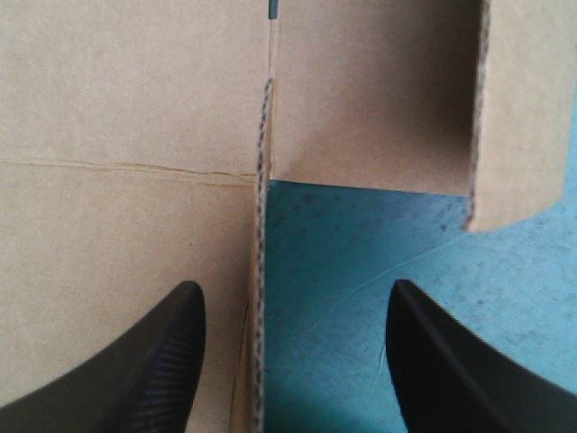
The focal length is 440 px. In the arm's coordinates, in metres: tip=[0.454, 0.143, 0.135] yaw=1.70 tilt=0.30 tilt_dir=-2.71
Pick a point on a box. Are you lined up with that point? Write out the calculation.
Box: at (135, 144)
Spot straight below the gripper: (304, 263)
Gap right in the image ≈ -0.071 m
Gap up in the image ≈ 0.046 m
Image right, in the arm's axes = (cos(yaw), sin(yaw)) = (cos(1.70), sin(1.70)) = (-0.129, 0.992)
Image up, in the arm's axes = (-sin(yaw), cos(yaw)) = (-0.992, -0.129)
Move = gap right * image right + gap up * image up = -0.071 * (-0.129, 0.992) + 0.046 * (-0.992, -0.129) = (-0.036, -0.076) m
New position = tip + move = (0.454, 0.143) + (-0.036, -0.076) = (0.418, 0.067) m
Length of the move = sqrt((-0.036)^2 + (-0.076)^2) = 0.084 m
Lined up (within 0.02 m)? 0.084 >= 0.02, so no
